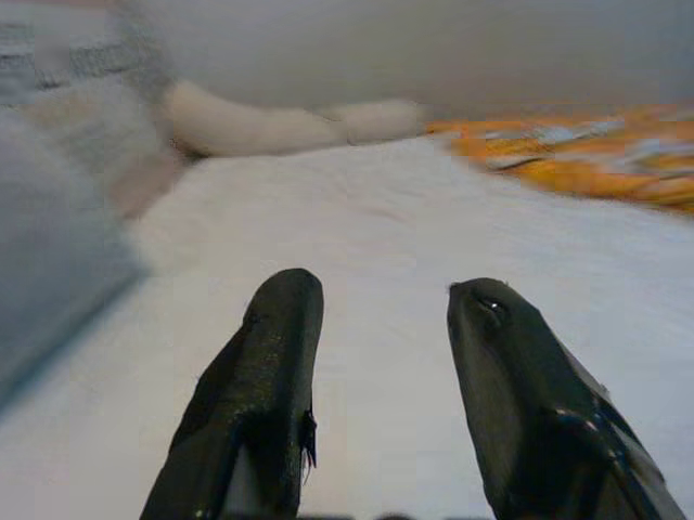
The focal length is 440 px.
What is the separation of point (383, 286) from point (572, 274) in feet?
0.782

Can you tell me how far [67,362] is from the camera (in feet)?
1.491

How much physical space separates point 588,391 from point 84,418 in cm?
42.8

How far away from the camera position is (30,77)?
0.728 meters

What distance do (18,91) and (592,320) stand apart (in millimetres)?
865

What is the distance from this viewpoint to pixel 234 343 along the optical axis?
74 millimetres

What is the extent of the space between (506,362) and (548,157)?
0.918 metres

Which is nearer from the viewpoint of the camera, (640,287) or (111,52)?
(640,287)

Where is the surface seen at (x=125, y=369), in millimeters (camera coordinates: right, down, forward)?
(-218, 106, 437)

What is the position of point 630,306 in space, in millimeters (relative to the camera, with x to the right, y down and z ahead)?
(314, 48, 490)

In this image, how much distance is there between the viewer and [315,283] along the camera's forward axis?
0.323 ft

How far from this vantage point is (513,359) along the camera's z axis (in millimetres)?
69

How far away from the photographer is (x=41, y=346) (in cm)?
44.5

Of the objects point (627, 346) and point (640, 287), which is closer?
point (627, 346)

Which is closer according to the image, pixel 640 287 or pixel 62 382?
pixel 62 382

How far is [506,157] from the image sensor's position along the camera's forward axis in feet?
2.975

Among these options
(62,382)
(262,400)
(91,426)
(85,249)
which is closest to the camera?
(262,400)

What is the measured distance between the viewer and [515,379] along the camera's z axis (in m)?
0.067

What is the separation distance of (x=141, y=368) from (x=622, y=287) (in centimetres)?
54.2

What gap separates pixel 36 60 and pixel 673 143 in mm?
1287

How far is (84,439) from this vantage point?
363mm

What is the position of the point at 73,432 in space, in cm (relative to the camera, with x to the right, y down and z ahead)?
(-22.8, 14.2, 37.0)

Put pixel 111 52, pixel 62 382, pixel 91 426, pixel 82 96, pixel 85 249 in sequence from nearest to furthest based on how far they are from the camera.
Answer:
1. pixel 91 426
2. pixel 62 382
3. pixel 85 249
4. pixel 82 96
5. pixel 111 52
